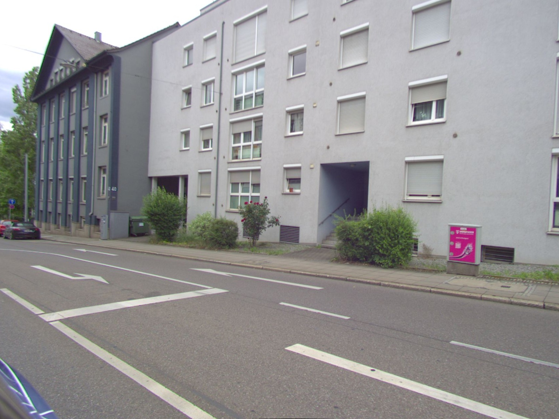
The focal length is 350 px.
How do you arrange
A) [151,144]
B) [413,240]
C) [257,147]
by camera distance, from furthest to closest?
1. [151,144]
2. [257,147]
3. [413,240]

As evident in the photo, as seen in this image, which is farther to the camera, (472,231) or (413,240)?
(413,240)

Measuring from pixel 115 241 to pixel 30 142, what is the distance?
1326 inches

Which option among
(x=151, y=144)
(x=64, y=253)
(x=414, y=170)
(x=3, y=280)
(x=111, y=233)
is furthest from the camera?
(x=151, y=144)

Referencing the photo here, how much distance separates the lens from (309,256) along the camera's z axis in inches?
523

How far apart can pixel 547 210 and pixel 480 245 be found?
10.3 ft

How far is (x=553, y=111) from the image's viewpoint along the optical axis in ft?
32.0

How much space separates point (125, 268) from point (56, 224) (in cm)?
2768

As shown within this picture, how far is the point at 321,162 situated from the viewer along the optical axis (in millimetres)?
15495

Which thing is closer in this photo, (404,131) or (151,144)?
(404,131)

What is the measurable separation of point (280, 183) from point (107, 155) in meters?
15.2

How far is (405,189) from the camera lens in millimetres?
12874

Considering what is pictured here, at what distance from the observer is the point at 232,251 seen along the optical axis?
1540 cm

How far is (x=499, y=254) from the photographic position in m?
10.9

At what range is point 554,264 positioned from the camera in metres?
9.63

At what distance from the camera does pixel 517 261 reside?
10419 millimetres

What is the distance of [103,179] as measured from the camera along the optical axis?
2788cm

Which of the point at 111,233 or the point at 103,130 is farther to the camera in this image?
the point at 103,130

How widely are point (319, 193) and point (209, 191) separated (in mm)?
8469

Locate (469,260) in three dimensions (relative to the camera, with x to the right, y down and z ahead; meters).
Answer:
(4.84, 1.26, 8.66)

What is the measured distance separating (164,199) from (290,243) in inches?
332

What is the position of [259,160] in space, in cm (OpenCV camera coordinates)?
(-105, -248, 1828)

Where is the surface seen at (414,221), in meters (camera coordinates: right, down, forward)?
(4.16, 0.37, 10.52)
